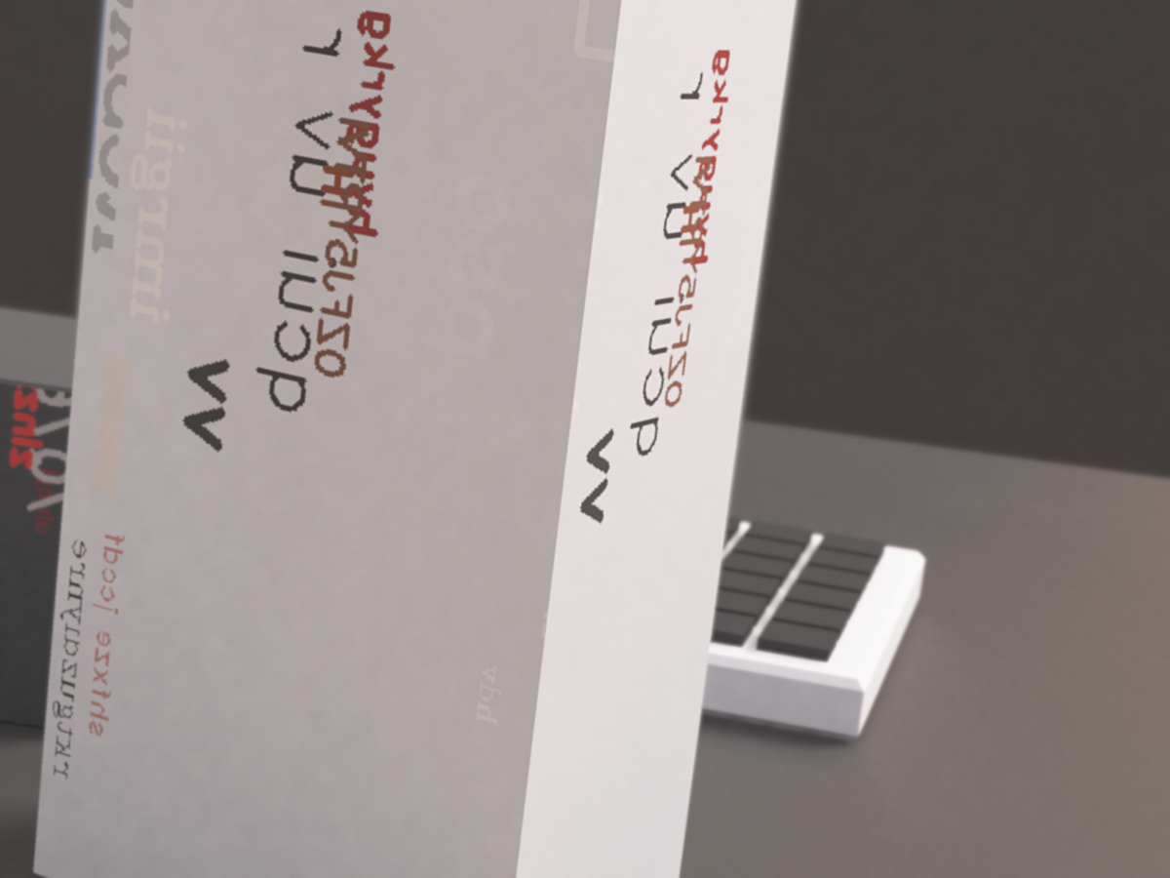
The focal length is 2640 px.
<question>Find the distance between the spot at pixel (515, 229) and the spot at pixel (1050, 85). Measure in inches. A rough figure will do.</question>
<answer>Somewhere around 31 inches.</answer>
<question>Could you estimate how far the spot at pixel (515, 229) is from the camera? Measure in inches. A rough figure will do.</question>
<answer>Somewhere near 15 inches.</answer>
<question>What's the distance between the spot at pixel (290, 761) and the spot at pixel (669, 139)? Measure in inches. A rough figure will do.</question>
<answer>Somewhere around 4 inches.</answer>
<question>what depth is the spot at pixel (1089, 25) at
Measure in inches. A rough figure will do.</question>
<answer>44 inches or so.</answer>
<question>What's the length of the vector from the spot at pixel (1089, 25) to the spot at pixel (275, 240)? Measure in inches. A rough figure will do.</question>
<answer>They're about 31 inches apart.</answer>
